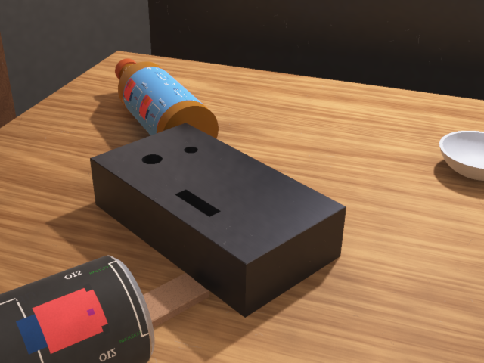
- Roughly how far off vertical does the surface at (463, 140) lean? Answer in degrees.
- 28 degrees.
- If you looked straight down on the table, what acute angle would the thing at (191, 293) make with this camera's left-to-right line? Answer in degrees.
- 41 degrees.
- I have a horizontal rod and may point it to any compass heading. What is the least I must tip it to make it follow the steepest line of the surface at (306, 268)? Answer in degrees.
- 90 degrees.
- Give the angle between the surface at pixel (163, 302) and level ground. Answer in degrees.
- 0 degrees.
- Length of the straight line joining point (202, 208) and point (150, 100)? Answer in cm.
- 19.5 centimetres.
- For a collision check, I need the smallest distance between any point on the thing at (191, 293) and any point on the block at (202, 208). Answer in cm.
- 0.5 centimetres.
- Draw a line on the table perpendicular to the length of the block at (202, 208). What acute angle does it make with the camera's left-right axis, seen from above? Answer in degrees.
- 43 degrees.
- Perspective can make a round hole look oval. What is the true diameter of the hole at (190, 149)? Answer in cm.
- 1.3 centimetres.
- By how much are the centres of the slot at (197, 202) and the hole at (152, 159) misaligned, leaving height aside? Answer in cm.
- 8.2 centimetres.
